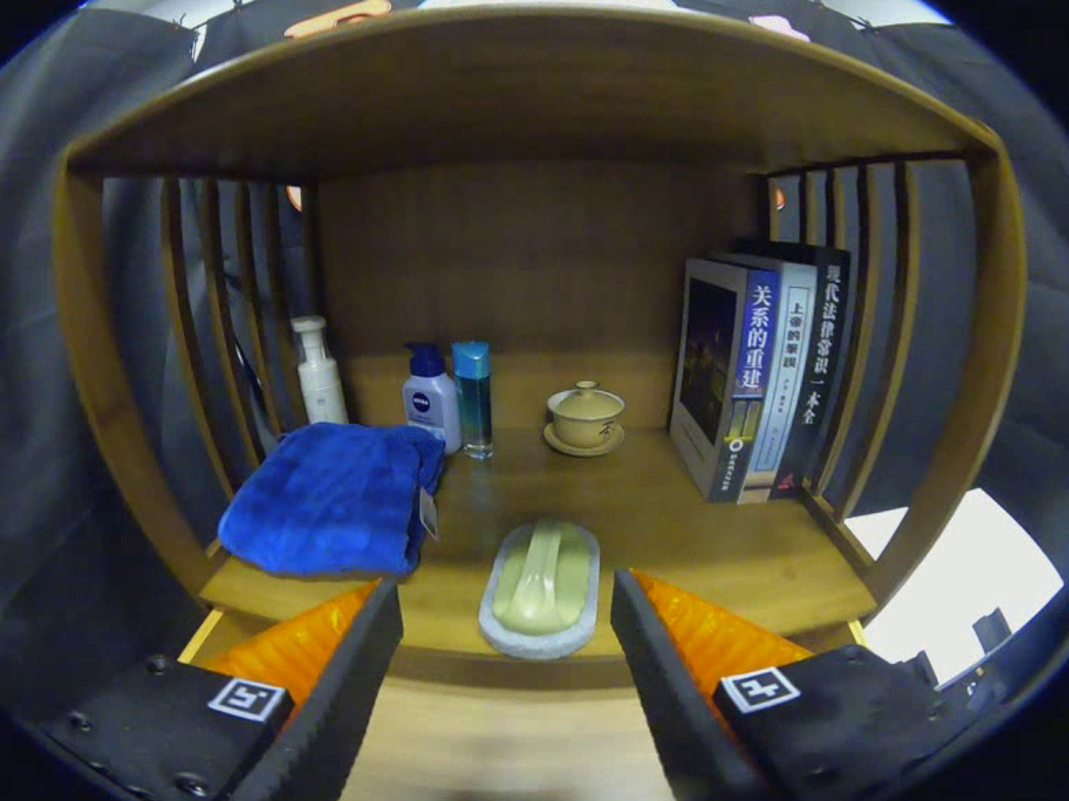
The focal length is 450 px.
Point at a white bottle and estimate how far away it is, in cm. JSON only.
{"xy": [320, 381], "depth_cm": 47.6}
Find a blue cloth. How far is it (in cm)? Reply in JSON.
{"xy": [320, 519], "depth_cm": 33.1}
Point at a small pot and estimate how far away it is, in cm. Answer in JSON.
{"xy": [588, 409], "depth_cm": 48.6}
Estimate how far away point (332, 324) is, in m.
0.556
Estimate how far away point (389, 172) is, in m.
0.461
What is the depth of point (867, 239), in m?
0.251
